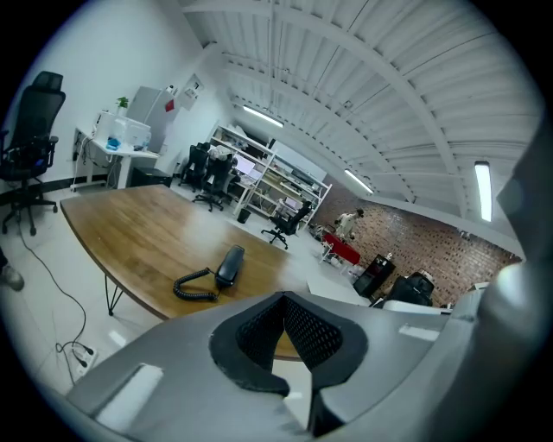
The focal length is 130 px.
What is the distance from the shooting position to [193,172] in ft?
7.268

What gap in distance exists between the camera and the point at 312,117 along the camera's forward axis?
219.4 centimetres

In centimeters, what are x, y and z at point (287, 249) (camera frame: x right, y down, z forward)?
(13.9, 48.8, 237.2)

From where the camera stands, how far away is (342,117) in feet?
5.602

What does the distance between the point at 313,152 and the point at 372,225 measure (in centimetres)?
263.3

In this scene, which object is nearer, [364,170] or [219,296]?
[219,296]

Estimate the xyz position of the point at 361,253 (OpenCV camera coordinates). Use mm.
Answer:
(2129, 800, 3027)

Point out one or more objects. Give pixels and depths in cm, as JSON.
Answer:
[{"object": "telephone", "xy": [229, 265], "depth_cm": 31.3}]

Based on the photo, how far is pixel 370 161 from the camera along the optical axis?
2.415m

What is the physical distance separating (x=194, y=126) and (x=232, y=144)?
47.00 inches

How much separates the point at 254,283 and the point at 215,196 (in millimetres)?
2488

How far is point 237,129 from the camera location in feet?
10.319

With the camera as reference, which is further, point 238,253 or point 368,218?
point 368,218

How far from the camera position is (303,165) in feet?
16.384

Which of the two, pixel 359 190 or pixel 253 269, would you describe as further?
pixel 359 190

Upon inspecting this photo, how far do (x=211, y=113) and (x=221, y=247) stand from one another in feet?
10.508

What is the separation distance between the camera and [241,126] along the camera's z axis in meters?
3.447

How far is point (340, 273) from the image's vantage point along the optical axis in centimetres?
264.0
